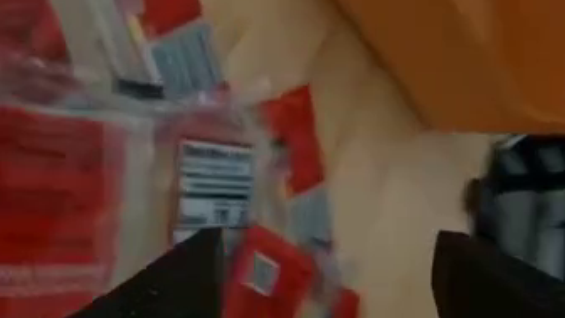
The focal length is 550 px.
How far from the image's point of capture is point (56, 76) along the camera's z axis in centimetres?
16.7

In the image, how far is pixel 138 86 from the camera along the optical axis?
19.3cm

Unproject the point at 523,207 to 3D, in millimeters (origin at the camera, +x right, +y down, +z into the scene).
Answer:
(212, 43, 476)

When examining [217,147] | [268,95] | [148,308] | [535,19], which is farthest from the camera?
[535,19]

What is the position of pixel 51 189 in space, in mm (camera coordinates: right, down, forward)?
(-67, 9, 158)

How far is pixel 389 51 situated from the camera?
33.0 centimetres

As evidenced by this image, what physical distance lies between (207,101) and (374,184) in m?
0.148

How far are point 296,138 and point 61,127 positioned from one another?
0.401ft

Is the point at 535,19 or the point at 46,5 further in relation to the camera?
the point at 535,19

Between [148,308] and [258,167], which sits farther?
[258,167]

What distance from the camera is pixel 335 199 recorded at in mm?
308

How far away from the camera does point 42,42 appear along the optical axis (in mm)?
168

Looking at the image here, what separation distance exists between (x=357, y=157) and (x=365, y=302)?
0.280 ft

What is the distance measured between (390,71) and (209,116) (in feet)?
0.548

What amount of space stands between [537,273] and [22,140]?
135 mm

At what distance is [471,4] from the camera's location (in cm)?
43.9

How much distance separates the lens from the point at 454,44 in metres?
0.298

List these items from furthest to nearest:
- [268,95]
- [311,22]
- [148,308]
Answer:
[311,22], [268,95], [148,308]

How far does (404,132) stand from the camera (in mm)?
365

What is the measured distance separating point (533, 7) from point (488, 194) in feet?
0.501

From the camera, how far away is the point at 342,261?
30.8cm

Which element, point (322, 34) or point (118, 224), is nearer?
point (118, 224)

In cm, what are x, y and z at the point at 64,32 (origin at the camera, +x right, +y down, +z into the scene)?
(-6.9, -4.0, 17.3)
